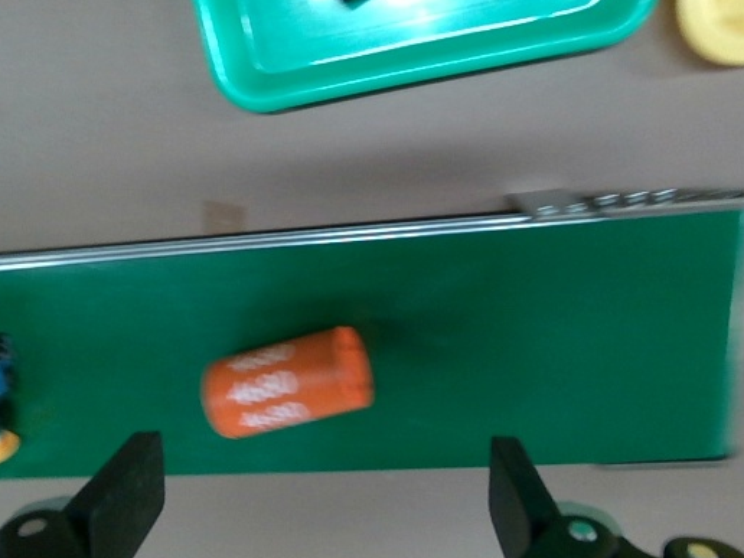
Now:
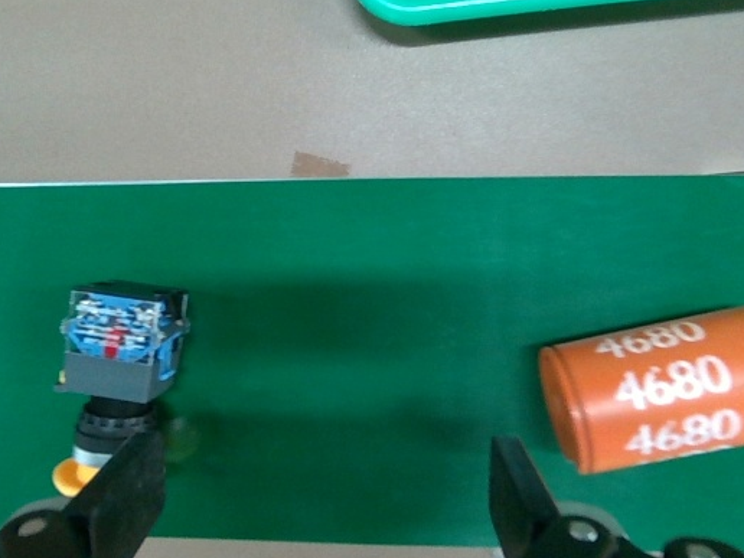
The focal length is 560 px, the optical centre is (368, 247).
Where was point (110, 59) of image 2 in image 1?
[54, 144]
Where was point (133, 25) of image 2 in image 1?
[66, 116]
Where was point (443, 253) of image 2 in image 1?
[292, 298]
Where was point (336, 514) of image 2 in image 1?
[251, 463]
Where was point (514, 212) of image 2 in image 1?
[336, 268]
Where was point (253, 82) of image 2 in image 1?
[164, 153]
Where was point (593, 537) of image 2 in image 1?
on the gripper
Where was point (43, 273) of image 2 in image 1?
[33, 327]
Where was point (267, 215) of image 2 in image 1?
[171, 281]
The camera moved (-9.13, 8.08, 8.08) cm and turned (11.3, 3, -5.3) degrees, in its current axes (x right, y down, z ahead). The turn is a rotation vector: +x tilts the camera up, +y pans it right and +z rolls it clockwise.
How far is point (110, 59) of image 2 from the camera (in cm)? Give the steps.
Match in image 1: (54, 144)
Lens distortion: small
Corrected for the turn = (54, 144) rotated by (-11.3, -3, 5.3) degrees = (28, 224)
Shift in y = 224 - 59 = 165 px
Pixels from centre = 224 - 247 = -23 px
Depth = (focal length · move down - pixels from centre · move ahead) / shift = (560 · 8.08 - (-23) · 8.08) / 165 = (4524.8 - (-185.84)) / 165 = 4710.64 / 165 = 28.5 cm
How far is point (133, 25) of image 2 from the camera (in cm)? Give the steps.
Match in image 1: (66, 116)
Lens distortion: small
Corrected for the turn = (66, 116) rotated by (-11.3, -3, 5.3) degrees = (46, 198)
Shift in y = 198 - 25 = 173 px
Pixels from centre = 198 - 247 = -49 px
Depth = (focal length · move down - pixels from centre · move ahead) / shift = (560 · 8.08 - (-49) · 8.08) / 173 = (4524.8 - (-395.92)) / 173 = 4920.72 / 173 = 28.4 cm
